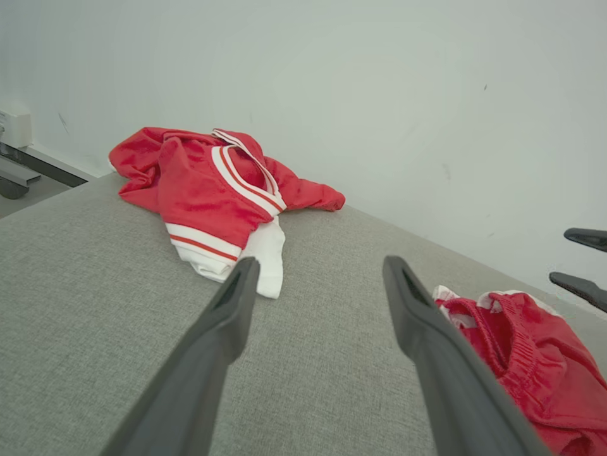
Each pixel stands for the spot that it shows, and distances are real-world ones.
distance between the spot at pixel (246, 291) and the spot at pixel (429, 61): 22.8 inches
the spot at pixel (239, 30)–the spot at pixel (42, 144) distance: 23.5 inches
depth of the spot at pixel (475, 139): 22.1 inches
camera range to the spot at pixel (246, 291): 3.5 inches
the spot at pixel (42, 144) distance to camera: 30.2 inches
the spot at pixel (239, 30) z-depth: 21.9 inches
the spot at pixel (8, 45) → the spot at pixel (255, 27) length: 22.9 inches
